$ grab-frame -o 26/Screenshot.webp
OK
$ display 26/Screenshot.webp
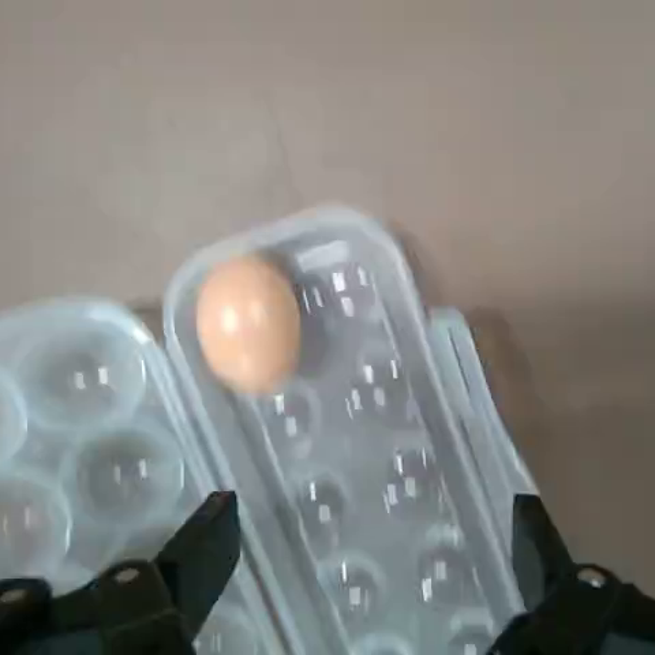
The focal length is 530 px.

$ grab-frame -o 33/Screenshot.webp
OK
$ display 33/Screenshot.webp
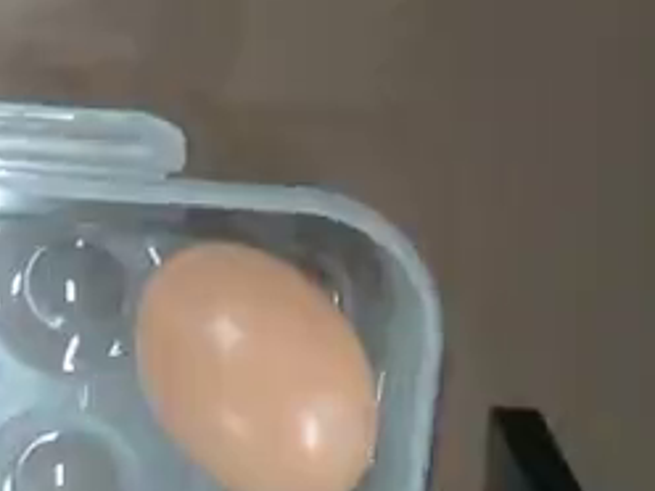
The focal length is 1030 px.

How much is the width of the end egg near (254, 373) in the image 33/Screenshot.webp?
4.1 cm
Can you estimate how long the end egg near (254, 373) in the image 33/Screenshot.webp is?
5.7 cm
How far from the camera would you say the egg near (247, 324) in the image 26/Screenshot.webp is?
20.9 cm
